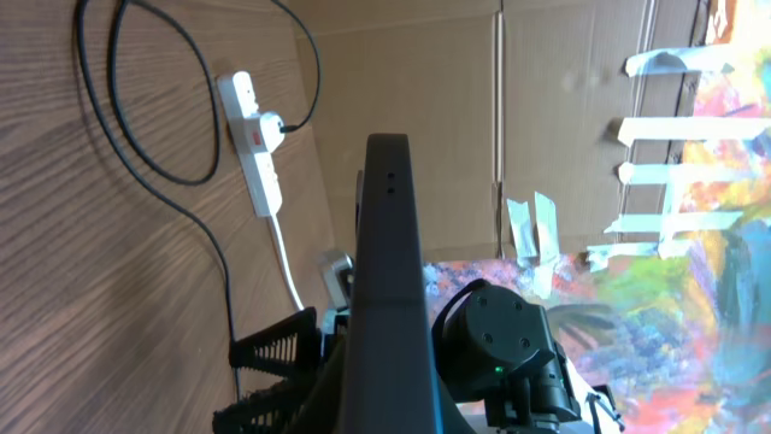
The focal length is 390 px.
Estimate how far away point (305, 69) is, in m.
0.878
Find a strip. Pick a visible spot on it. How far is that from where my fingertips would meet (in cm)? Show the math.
Where the fingertips would meet: at (382, 356), depth ≈ 9.5 cm
Strip: at (713, 58), depth ≈ 81.1 cm
Forward = object depth - fingertip depth = 81.1 - 9.5 = 71.6 cm
Right of the fingertips ≈ 68.6 cm
Down from the fingertips ≈ -36.7 cm
Total distance = √(forward² + right² + down²) = √(71.6² + 68.6² + (-36.7)²) = 105.7 cm
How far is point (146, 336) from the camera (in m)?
0.346
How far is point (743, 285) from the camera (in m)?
1.047
